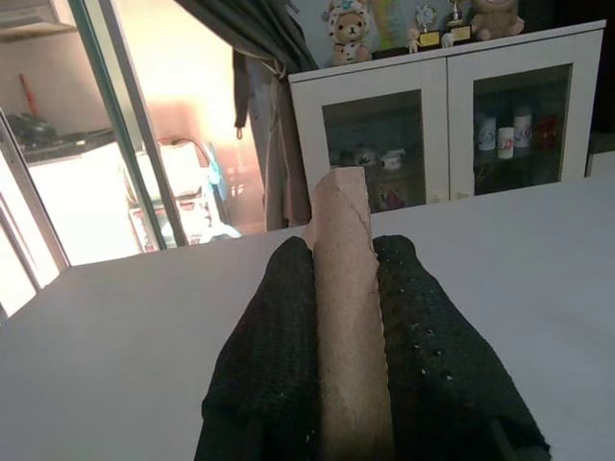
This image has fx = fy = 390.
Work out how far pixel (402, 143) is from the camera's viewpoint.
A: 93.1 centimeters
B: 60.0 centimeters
A
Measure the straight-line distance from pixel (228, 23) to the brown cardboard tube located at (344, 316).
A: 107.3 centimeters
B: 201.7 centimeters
A
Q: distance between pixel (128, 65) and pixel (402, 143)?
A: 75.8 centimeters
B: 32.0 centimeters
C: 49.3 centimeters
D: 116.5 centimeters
A
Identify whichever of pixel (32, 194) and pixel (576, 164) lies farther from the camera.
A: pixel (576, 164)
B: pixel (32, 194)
B
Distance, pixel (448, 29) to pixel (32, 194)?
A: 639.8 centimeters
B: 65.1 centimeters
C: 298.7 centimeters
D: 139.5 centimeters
D
